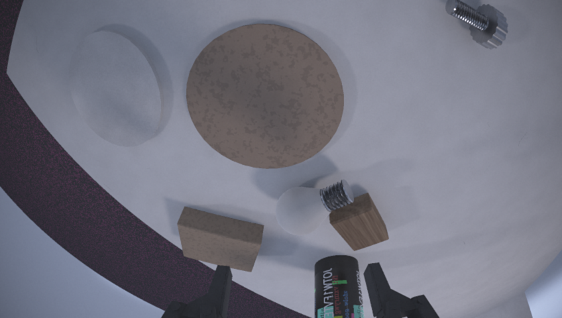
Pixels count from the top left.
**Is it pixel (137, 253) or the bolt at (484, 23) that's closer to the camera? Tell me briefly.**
It looks like the bolt at (484, 23) is nearer.

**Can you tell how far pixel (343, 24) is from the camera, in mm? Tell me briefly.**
It's 102 millimeters away.

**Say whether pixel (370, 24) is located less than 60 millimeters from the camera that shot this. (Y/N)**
N

